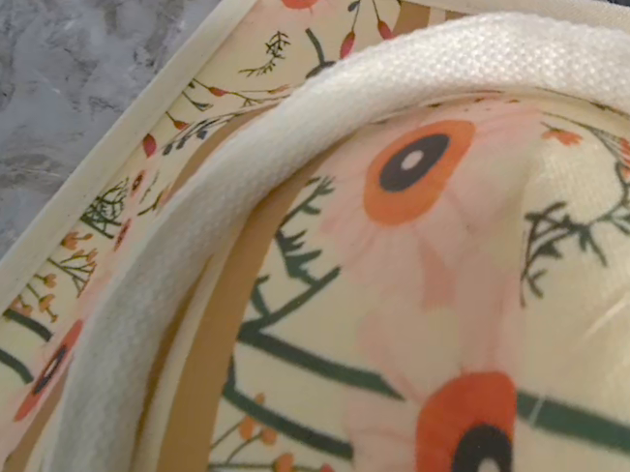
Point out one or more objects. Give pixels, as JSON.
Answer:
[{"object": "thick handle", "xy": [528, 56]}]

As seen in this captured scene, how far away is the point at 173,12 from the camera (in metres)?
0.47

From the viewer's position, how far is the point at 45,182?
17.05 inches

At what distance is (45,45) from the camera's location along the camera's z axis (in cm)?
46.0

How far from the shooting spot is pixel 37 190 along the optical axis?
16.97 inches
